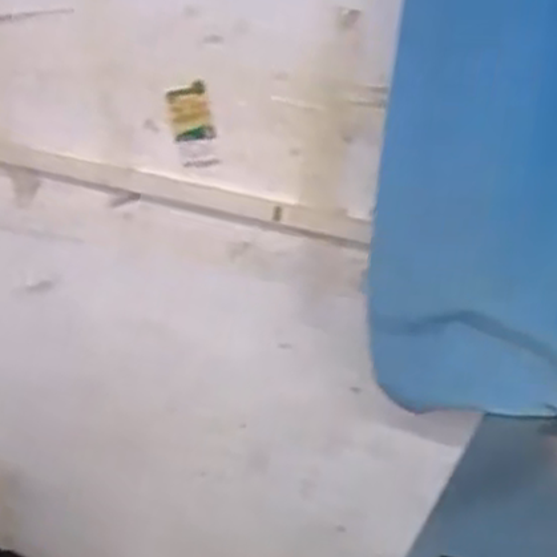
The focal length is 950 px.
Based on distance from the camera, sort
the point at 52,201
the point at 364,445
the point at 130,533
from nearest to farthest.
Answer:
1. the point at 364,445
2. the point at 52,201
3. the point at 130,533

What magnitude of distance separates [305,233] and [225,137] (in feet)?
0.523

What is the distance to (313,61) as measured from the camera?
1077mm

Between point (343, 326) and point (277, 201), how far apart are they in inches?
6.78

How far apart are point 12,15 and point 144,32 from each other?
0.223 m

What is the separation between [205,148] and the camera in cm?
120.6

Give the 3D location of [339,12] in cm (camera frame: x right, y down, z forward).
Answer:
(6.6, -29.2, 106.7)

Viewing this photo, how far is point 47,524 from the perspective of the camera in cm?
156.0

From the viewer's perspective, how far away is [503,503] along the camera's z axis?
937mm

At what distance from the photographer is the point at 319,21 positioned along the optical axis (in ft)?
3.470

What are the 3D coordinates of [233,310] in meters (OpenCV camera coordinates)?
(-0.060, 0.042, 1.249)

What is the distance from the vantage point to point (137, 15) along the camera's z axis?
1.200m

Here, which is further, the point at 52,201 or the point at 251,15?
the point at 52,201

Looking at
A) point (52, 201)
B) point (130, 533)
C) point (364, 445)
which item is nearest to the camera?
point (364, 445)

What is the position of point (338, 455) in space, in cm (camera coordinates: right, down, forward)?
(7.8, 23.2, 124.5)

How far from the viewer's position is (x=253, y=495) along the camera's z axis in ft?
4.424

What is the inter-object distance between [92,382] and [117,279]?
0.172 meters

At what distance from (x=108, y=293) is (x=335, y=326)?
14.13 inches

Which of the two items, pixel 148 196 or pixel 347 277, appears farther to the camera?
pixel 148 196

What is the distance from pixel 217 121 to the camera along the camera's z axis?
118.1 cm

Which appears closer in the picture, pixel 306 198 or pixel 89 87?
pixel 306 198

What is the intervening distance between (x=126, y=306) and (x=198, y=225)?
188 mm

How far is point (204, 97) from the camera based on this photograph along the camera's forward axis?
1.176 metres
